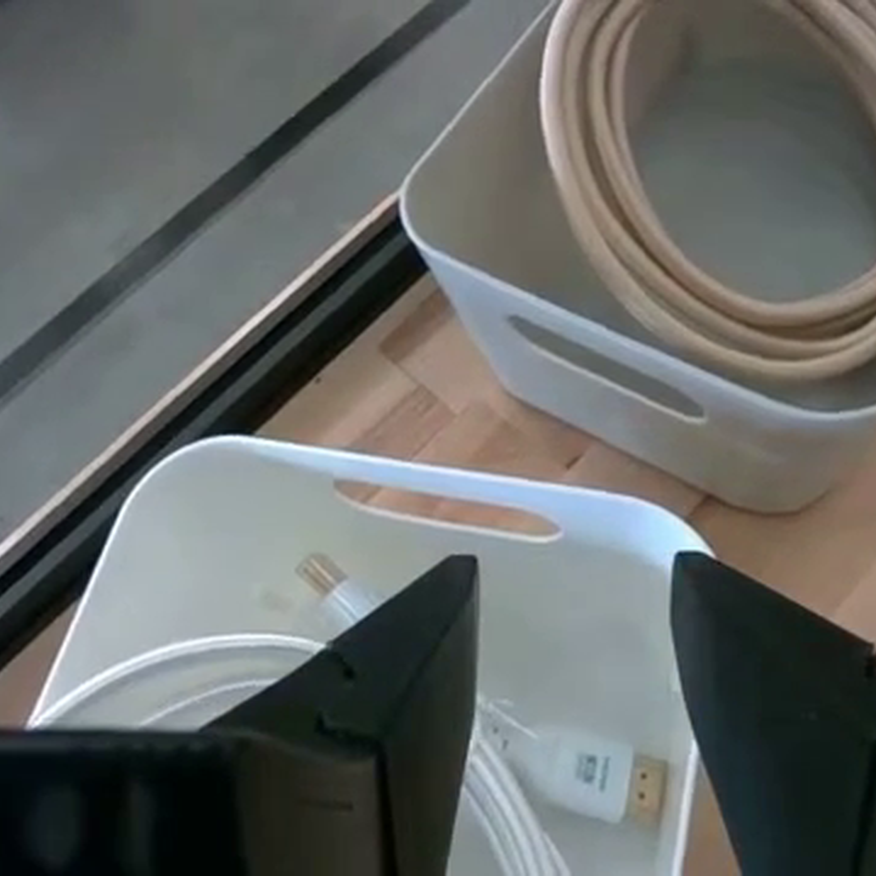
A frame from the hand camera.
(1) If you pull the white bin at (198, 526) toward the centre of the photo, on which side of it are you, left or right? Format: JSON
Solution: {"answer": "right"}
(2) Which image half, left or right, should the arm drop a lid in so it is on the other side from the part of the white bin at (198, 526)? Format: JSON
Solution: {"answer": "right"}
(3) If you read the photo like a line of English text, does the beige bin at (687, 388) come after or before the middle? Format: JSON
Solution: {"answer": "after"}
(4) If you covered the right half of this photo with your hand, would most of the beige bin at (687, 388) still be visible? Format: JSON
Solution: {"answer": "no"}
